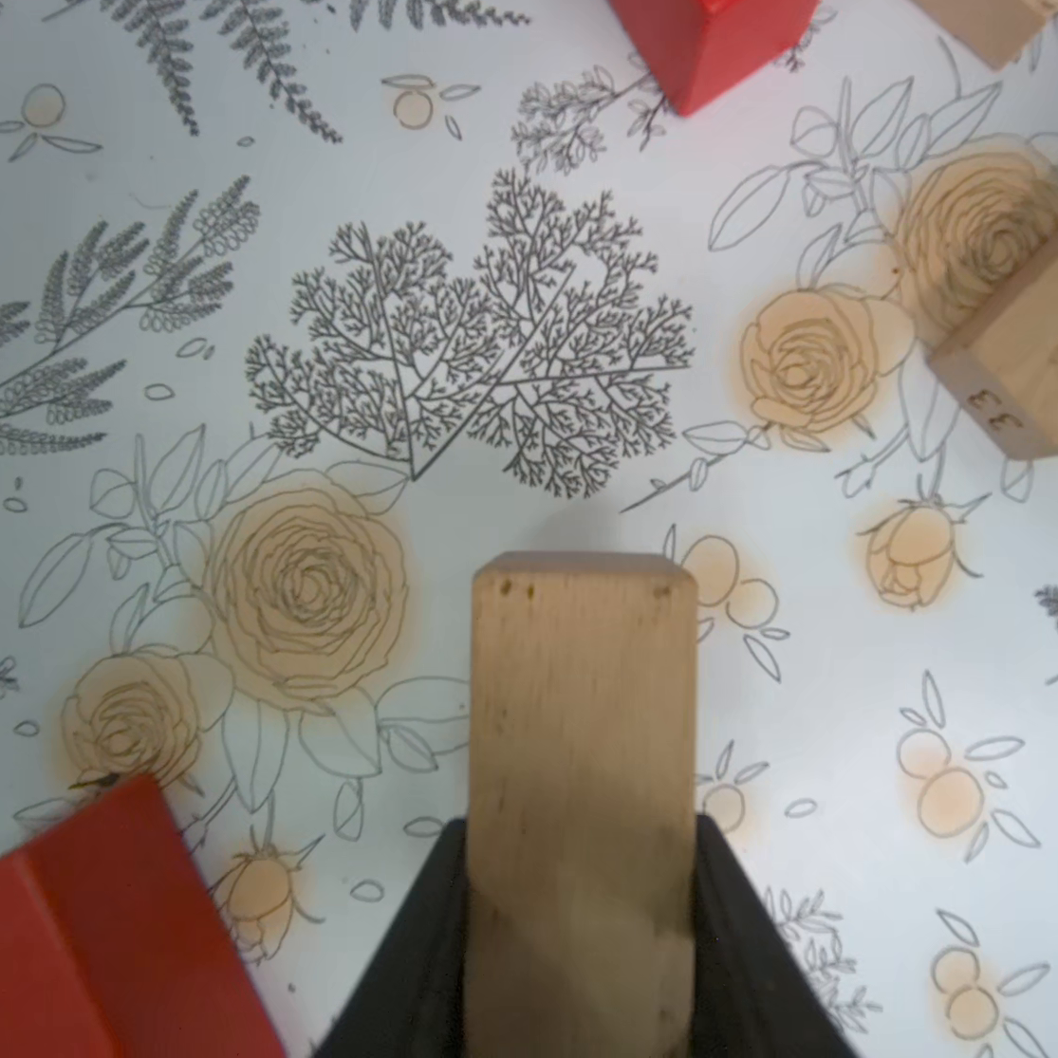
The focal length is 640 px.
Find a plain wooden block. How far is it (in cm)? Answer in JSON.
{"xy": [582, 624], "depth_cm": 8.1}
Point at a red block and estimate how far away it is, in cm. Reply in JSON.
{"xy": [76, 956], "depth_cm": 9.5}
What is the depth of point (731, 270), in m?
0.125
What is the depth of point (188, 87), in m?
0.127
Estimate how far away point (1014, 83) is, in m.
0.125
